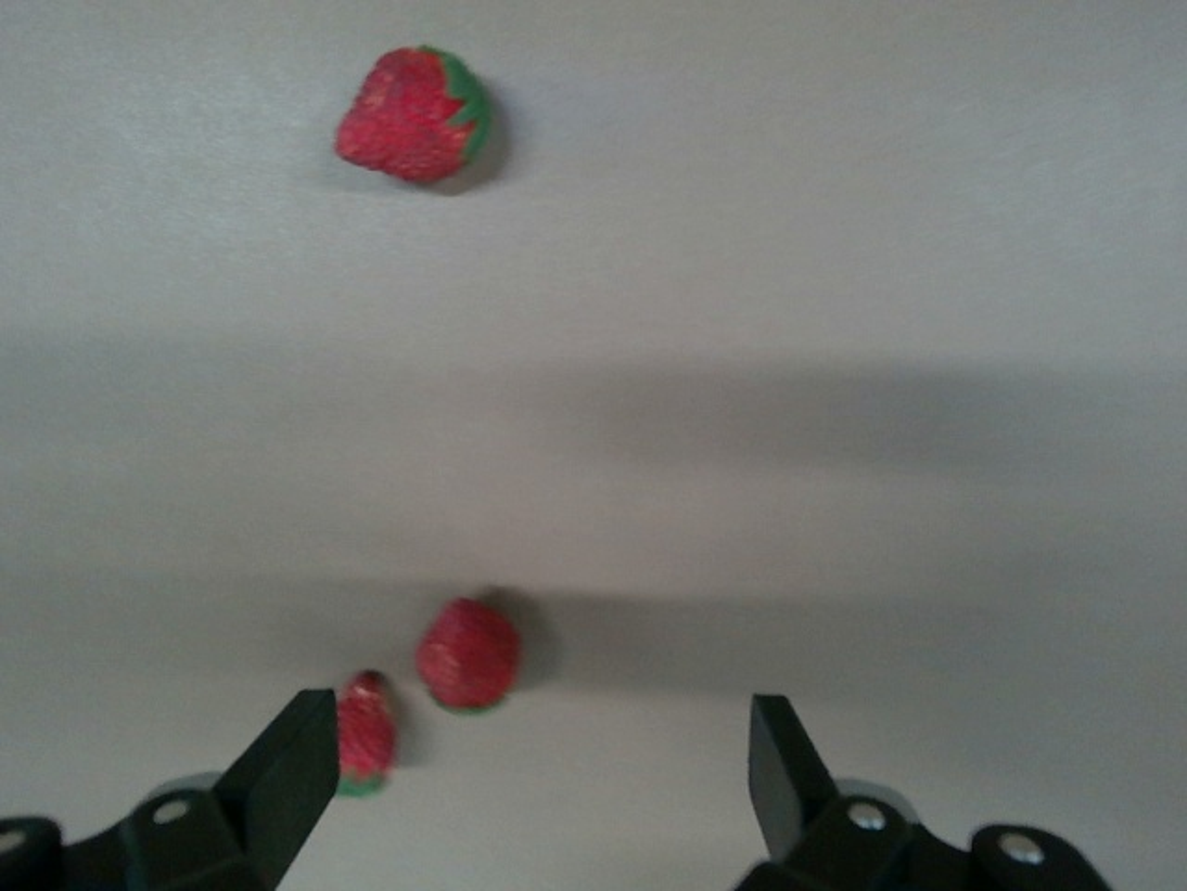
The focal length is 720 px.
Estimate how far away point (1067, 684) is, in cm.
23.5
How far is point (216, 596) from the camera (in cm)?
23.6
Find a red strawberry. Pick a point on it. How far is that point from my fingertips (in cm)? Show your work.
Where the fingertips would meet: pixel (550, 709), depth ≈ 16.4 cm
Red strawberry: pixel (418, 119), depth ≈ 17.6 cm
Forward = object depth - fingertip depth = 17.6 - 16.4 = 1.2 cm
Right of the fingertips ≈ -3.4 cm
Down from the fingertips ≈ -14.1 cm
Total distance = √(forward² + right² + down²) = √(1.2² + (-3.4)² + (-14.1)²) = 14.6 cm
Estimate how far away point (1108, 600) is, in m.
0.227
